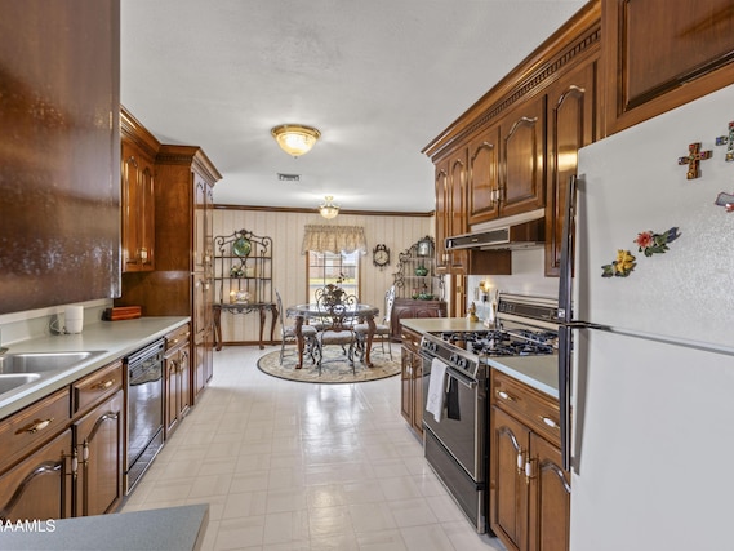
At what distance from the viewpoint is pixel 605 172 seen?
103 centimetres

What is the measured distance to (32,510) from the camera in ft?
4.27

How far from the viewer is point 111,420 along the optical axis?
1934 millimetres

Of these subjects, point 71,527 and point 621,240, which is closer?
point 71,527

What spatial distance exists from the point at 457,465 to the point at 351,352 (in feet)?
9.49

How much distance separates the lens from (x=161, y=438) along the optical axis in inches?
106

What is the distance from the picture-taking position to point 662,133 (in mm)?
881

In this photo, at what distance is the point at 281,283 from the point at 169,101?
438 cm

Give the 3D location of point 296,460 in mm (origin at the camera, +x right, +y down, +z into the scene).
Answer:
(-513, 1325, 2674)

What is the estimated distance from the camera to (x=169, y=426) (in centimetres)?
286

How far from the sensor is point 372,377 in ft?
15.3

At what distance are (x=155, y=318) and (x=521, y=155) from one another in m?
3.19

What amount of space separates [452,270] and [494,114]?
46.4 inches

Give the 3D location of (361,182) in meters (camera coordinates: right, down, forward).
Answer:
(-0.07, -1.15, 4.63)

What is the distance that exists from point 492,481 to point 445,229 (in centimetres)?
201

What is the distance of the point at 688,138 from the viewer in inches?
32.6

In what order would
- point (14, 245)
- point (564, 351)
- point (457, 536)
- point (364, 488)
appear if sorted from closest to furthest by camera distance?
point (14, 245), point (564, 351), point (457, 536), point (364, 488)

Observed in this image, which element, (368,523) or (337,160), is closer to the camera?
(368,523)

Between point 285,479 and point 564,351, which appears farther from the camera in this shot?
point 285,479

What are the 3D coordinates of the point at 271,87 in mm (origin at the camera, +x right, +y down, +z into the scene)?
(-567, -1113, 2197)

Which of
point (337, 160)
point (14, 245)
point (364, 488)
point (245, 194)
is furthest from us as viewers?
point (245, 194)

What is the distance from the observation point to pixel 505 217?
94.3 inches

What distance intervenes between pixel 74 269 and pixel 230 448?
2859 millimetres
